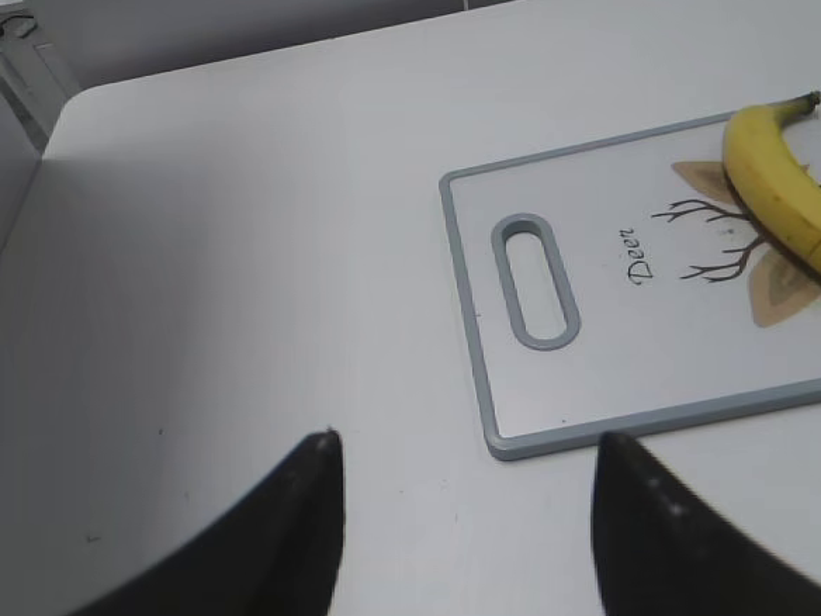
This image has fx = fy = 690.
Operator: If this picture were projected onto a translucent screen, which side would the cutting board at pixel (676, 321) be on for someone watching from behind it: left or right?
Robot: left
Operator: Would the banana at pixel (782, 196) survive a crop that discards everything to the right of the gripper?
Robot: no
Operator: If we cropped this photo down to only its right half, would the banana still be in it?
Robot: yes
